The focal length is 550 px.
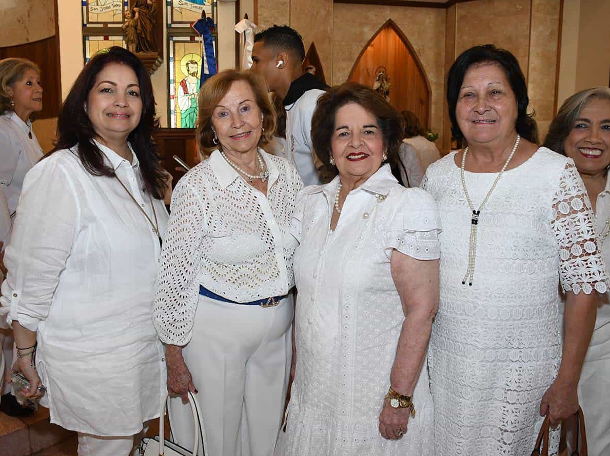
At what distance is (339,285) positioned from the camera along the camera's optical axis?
5.80 feet

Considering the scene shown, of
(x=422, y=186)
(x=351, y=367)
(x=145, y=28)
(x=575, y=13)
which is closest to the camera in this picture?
(x=351, y=367)

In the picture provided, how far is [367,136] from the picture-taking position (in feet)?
6.19

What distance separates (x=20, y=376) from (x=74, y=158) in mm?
804

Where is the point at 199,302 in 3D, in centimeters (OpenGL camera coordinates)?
(-40, -28, -206)

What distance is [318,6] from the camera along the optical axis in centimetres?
805

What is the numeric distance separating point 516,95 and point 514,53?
8.66 metres

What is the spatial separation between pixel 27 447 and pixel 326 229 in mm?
2216

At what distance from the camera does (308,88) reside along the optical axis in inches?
130

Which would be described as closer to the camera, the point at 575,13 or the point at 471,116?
the point at 471,116

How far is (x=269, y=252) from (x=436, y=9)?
32.9 feet

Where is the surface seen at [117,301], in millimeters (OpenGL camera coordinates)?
(-664, -261, -1932)

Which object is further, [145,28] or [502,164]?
[145,28]

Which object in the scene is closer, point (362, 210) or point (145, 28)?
point (362, 210)

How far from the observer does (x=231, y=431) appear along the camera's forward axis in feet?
7.16

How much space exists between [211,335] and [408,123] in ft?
15.0

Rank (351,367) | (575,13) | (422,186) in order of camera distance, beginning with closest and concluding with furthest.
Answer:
(351,367) < (422,186) < (575,13)

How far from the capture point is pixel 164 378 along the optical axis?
6.89 ft

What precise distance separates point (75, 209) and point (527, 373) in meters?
1.63

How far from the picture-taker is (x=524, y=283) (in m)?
1.81

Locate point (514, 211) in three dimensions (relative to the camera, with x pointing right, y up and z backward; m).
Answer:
(0.69, 0.05, -1.81)

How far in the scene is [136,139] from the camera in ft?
7.51

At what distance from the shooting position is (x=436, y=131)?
36.2 feet
